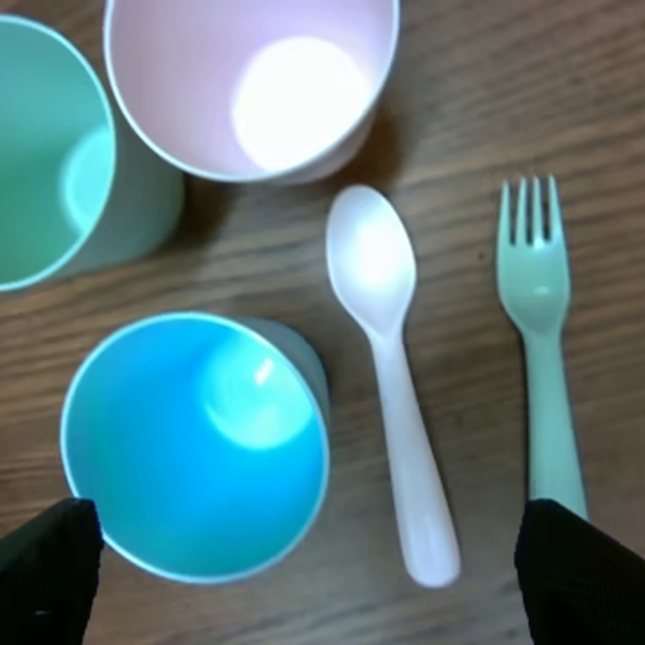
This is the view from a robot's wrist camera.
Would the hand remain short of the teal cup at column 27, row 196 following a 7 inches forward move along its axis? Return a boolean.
false

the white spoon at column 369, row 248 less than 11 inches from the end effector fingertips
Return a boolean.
true

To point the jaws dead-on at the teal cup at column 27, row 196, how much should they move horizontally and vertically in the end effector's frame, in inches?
left by 4.2 inches and up by 0.9 inches

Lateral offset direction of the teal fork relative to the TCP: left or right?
right

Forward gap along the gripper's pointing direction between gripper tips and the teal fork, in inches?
5.1 inches

